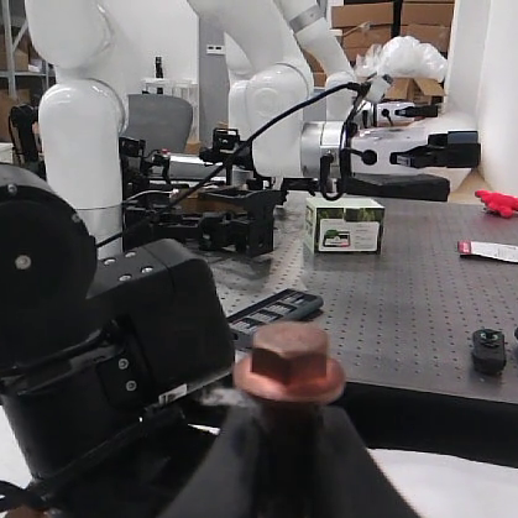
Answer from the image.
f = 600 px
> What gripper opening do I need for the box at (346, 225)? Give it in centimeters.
It's about 11.0 cm across.
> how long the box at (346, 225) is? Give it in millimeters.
156 mm.
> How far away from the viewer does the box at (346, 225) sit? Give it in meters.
The box at (346, 225) sits about 1.203 m away.
